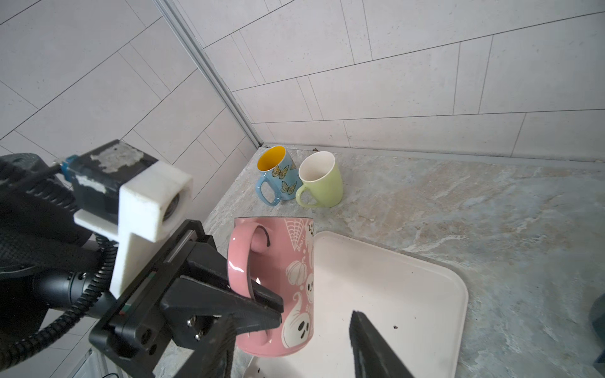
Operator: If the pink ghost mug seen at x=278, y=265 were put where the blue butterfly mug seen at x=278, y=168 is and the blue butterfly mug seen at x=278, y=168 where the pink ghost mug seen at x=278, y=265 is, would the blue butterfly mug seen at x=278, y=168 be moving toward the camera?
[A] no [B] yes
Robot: B
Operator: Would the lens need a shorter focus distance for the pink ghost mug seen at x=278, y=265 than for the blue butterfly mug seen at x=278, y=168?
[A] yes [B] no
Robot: A
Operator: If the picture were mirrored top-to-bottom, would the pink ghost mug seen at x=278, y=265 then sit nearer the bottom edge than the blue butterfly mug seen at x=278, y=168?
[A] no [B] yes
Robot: A
